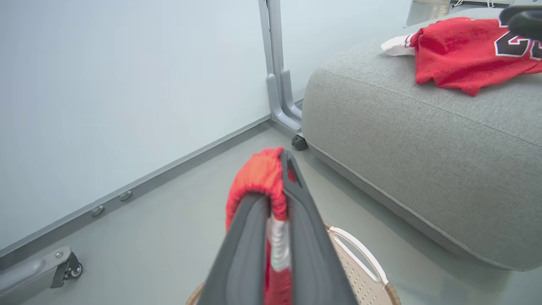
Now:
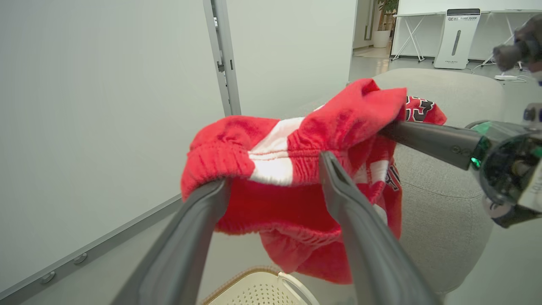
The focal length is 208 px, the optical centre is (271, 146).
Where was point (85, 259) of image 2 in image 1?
[130, 196]
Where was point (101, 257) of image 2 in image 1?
[145, 196]
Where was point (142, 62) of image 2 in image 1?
out of view
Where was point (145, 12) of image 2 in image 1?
out of view
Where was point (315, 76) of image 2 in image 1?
[370, 15]
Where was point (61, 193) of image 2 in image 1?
[102, 130]
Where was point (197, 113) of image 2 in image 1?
[237, 50]
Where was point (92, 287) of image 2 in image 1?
[137, 222]
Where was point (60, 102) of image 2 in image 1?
[94, 28]
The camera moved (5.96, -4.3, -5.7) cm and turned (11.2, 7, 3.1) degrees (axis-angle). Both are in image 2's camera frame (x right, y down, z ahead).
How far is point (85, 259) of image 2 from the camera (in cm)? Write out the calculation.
Same point in image 1: (130, 196)
Lens distortion: too large to triangulate
Depth: about 61.1 cm
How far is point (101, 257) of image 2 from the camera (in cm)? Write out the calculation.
Same point in image 1: (145, 196)
Lens distortion: too large to triangulate
Depth: about 61.2 cm
